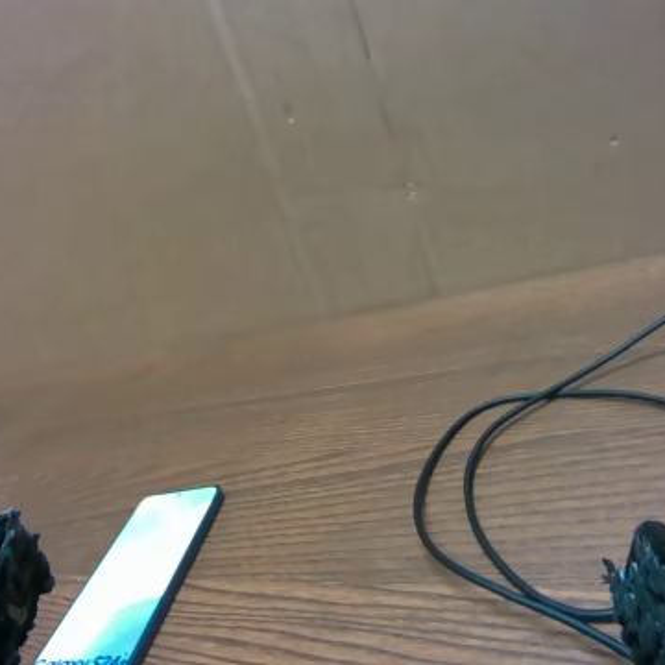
1. In a straight line, how far is the phone from the fingertips, in cm? Reply in plain English.
Approximately 35.4 centimetres.
